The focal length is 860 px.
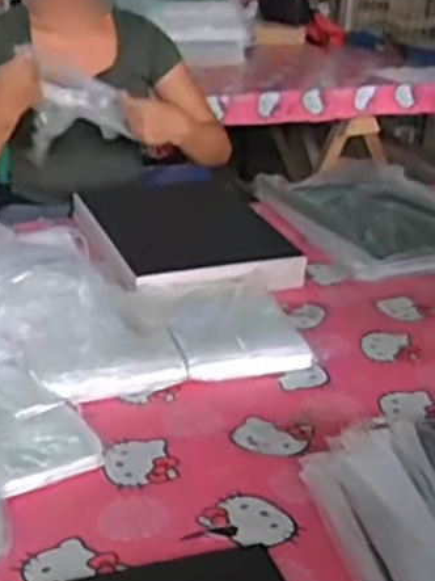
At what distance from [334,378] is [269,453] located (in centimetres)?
18.7

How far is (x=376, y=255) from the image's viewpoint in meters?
1.394

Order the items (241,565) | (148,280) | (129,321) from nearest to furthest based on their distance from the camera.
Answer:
(241,565) < (129,321) < (148,280)

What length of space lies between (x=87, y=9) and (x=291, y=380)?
0.999 m

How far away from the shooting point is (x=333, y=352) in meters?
1.074

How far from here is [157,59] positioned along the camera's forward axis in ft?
5.934

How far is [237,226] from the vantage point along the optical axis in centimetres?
151.1

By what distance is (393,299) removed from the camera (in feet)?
4.132

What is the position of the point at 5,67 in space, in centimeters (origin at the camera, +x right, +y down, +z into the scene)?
(-35.9, -37.5, 152.2)

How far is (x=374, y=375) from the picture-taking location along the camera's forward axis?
3.462 ft

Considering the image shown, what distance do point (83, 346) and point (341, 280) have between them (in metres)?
0.507

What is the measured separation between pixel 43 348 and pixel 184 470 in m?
0.225

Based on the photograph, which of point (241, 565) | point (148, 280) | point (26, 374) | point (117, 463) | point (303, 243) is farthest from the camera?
point (303, 243)

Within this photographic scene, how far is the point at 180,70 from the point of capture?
1.818 m

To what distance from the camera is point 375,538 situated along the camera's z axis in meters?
0.704

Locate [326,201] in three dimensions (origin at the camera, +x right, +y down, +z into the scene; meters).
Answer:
(0.199, -0.159, 1.580)

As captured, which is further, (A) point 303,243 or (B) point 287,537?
(A) point 303,243

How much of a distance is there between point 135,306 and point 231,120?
5.348ft

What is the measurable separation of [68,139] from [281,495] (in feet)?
3.273

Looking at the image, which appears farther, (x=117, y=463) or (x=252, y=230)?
(x=252, y=230)

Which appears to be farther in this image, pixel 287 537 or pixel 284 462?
pixel 284 462

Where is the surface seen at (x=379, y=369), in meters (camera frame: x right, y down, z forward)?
(0.203, 0.099, 1.072)

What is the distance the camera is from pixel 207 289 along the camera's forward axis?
3.889 feet
